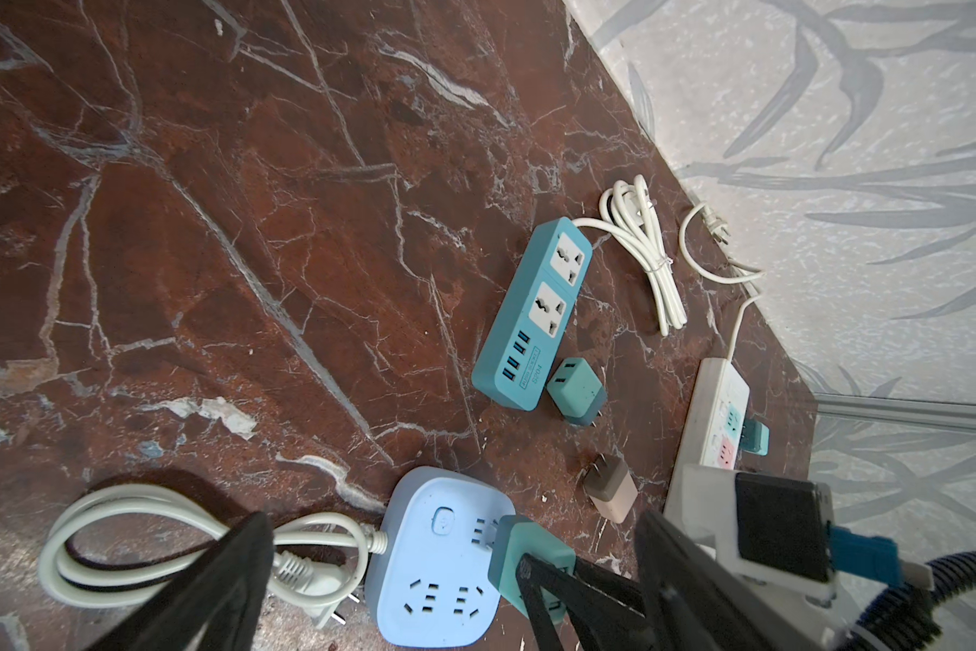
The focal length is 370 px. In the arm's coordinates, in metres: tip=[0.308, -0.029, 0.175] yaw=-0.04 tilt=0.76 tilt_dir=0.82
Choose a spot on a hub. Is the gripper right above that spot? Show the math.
Hub: pixel (430, 563)
Going straight down, the gripper lands at: (311, 429)
Offset right in the picture ≈ 0.071 m
Offset up in the picture ≈ -0.083 m
Picture right, in the arm's axes = (cos(yaw), sin(yaw)) = (cos(-0.04), sin(-0.04)) = (0.999, -0.040)
Picture up, in the arm's axes = (-sin(yaw), cos(yaw)) = (0.040, 0.999)
Move = offset right × picture right + offset up × picture up = 0.071 × (0.999, -0.040) + (-0.083) × (0.040, 0.999) = (0.068, -0.086) m
Target = tip + move = (0.308, -0.029) + (0.068, -0.086) = (0.376, -0.115) m
Length of the move = √(0.068² + (-0.086)²) = 0.110 m
Lined up (within 0.02 m)? 0.110 ≥ 0.02, so no
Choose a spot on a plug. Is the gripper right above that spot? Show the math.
Plug: pixel (526, 549)
Going straight down, the gripper lands at: (311, 429)
Offset right in the picture ≈ 0.113 m
Offset up in the picture ≈ -0.068 m
Picture right, in the arm's axes = (cos(yaw), sin(yaw)) = (cos(-0.04), sin(-0.04)) = (0.999, -0.040)
Picture up, in the arm's axes = (-sin(yaw), cos(yaw)) = (0.040, 0.999)
Move = offset right × picture right + offset up × picture up = 0.113 × (0.999, -0.040) + (-0.068) × (0.040, 0.999) = (0.110, -0.072) m
Target = tip + move = (0.308, -0.029) + (0.110, -0.072) = (0.418, -0.101) m
Length of the move = √(0.110² + (-0.072)²) = 0.131 m
Lined up (within 0.02 m)? 0.131 ≥ 0.02, so no
